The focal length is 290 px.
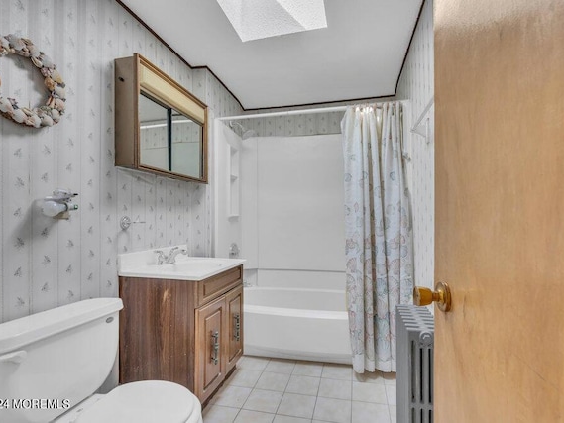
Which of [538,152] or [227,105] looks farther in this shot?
[227,105]

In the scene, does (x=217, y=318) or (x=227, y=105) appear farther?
(x=227, y=105)

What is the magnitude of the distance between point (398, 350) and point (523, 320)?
3.60ft

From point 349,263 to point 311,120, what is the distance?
1.78 metres

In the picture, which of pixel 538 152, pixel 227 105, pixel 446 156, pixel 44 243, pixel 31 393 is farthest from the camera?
pixel 227 105

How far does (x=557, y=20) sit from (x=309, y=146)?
9.27 ft

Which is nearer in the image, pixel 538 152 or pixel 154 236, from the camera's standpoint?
pixel 538 152

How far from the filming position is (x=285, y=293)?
9.86ft

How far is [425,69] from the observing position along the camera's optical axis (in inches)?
66.3

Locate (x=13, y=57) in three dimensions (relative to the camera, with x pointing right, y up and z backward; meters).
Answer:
(-1.06, 0.61, -1.18)

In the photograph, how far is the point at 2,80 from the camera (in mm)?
1139

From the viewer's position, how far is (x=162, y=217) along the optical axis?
200 cm

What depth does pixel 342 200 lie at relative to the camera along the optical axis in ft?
9.78

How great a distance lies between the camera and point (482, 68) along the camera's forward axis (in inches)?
18.9

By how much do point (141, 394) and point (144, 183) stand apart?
3.83 ft

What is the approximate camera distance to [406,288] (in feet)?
6.72

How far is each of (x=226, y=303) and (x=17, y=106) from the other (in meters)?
1.41

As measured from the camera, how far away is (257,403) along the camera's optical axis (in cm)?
180

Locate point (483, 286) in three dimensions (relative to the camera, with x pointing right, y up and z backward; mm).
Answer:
(333, -125, -474)

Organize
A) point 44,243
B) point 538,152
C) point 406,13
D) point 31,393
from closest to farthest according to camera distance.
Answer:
point 538,152 → point 31,393 → point 44,243 → point 406,13

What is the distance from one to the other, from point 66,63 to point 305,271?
2.47 metres

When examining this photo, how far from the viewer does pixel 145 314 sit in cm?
163

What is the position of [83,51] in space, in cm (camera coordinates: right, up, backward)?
(-99, 80, -148)
